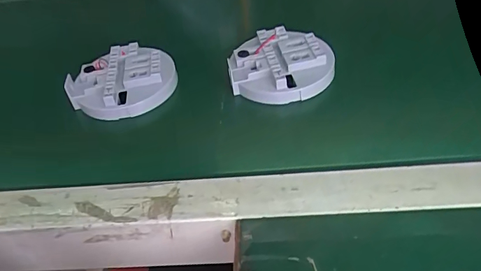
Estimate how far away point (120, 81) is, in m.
0.423
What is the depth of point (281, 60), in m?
0.411
